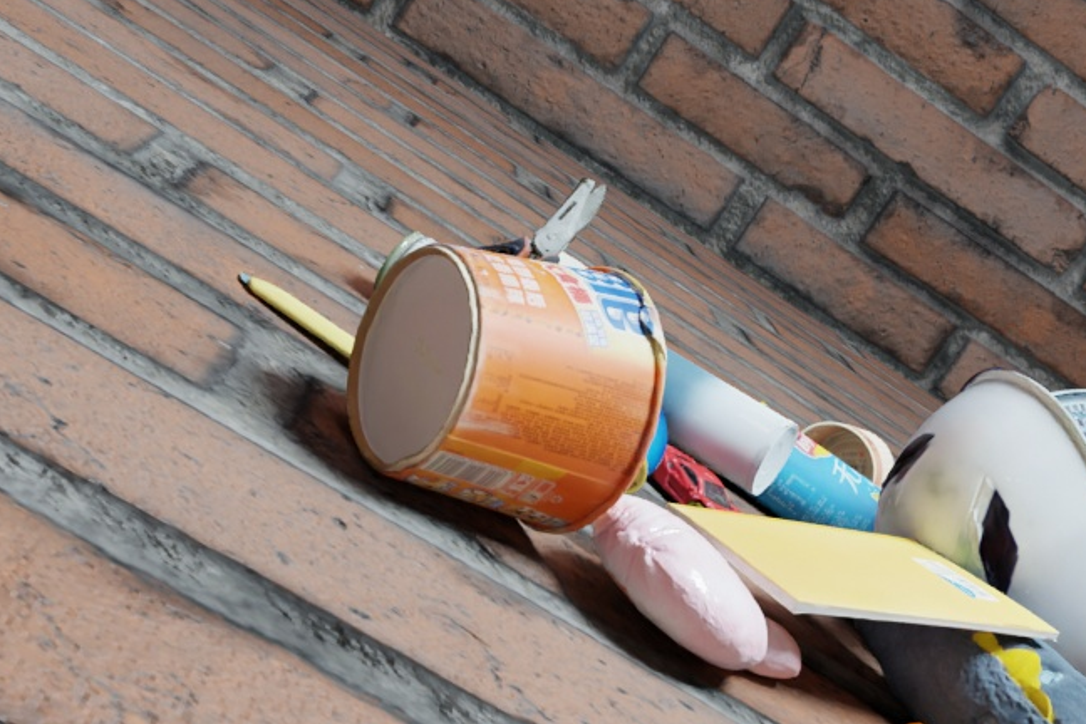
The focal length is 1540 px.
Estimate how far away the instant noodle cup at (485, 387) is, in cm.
80.7
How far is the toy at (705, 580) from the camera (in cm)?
84.3
